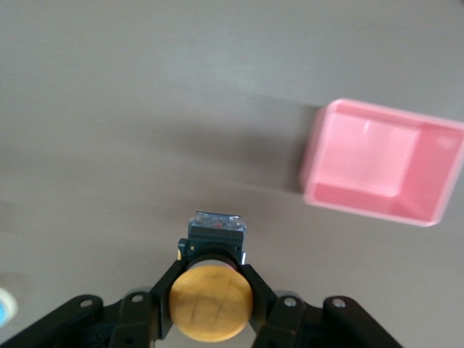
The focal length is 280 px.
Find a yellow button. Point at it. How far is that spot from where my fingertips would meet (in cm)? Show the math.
Where the fingertips would meet: pixel (215, 277), depth ≈ 16.4 cm
Yellow button: pixel (212, 296), depth ≈ 12.1 cm
Forward = object depth − fingertip depth = 12.1 − 16.4 = -4.3 cm
Right of the fingertips ≈ 0.1 cm
Down from the fingertips ≈ -0.7 cm
Total distance = √(forward² + right² + down²) = √((-4.3)² + 0.1² + (-0.7)²) = 4.4 cm
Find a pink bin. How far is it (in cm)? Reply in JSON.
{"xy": [382, 162], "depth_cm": 35.2}
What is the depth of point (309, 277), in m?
0.392
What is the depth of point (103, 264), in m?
0.389
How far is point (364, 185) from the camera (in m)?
0.359
